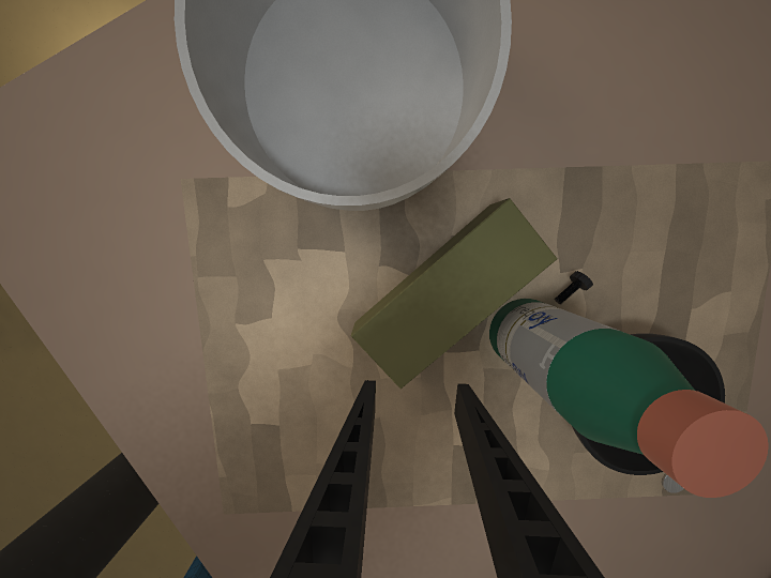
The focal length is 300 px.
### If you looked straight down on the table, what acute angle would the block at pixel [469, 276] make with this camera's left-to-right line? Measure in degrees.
41

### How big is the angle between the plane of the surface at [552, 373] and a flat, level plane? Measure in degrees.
90

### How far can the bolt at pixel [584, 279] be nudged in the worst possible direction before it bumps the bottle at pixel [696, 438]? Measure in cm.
0.5

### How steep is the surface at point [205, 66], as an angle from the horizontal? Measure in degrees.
88

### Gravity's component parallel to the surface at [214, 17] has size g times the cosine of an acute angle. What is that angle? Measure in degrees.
3

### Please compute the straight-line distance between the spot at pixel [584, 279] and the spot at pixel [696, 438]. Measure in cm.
12.9

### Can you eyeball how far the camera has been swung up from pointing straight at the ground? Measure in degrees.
9

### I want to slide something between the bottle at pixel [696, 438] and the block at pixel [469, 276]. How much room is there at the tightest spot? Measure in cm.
1.5

